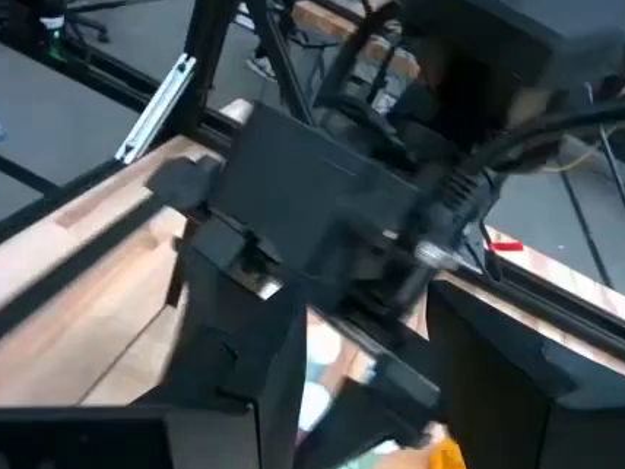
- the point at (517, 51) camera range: 11.4 centimetres
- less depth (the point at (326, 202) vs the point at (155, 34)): The point at (326, 202)
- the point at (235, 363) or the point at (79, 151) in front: The point at (235, 363)
